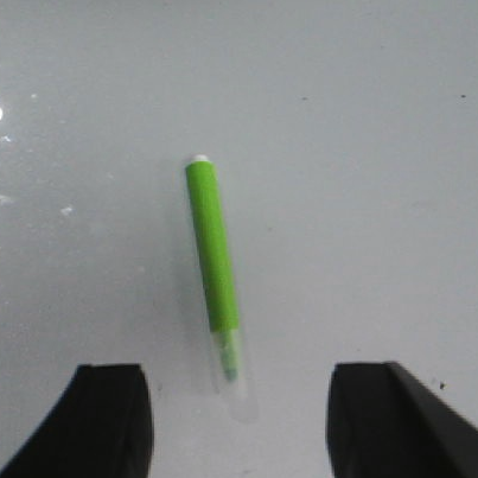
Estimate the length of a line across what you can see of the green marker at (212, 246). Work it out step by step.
True size ≈ 13.0 cm
Endpoints: (198, 155), (234, 384)
Size in the image = √((234 - 198)² + (384 - 155)²) = 232 px
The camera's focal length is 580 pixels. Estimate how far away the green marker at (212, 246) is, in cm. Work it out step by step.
Depth = focal length × true size / size in the image = 580 × 13.0 / 232 = 32.5 cm
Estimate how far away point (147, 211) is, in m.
0.329
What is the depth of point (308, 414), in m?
0.308
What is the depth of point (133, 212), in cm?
32.8
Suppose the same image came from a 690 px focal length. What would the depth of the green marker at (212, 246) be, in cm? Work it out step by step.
Depth = focal length × true size / size in the image = 690 × 13.0 / 232 = 38.7 cm
